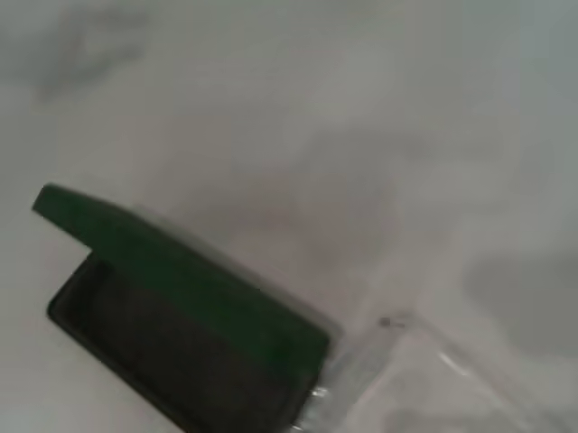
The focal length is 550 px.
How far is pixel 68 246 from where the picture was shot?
375 mm

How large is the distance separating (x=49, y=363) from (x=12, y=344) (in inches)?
1.34

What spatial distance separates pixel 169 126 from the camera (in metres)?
0.40

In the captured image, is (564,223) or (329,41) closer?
(564,223)

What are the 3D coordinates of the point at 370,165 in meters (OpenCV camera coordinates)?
(0.047, -0.033, 0.342)

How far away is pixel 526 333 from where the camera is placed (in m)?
0.27

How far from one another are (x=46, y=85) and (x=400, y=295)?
1.134ft

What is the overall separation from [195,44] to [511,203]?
0.896 ft

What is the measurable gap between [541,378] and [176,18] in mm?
381

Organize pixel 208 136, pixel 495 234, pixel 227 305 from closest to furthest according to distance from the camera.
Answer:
pixel 227 305, pixel 495 234, pixel 208 136

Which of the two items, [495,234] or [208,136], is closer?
[495,234]

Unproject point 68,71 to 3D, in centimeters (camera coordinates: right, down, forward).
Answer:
(-19.0, -12.3, 46.1)

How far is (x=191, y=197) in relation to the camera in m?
0.37

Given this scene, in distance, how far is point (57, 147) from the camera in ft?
1.39

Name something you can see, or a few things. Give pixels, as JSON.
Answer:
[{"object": "glasses", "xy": [379, 370]}, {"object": "case", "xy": [181, 316]}]

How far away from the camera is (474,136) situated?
0.33 metres

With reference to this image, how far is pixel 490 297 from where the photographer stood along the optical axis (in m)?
0.28

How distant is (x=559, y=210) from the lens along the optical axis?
11.69 inches
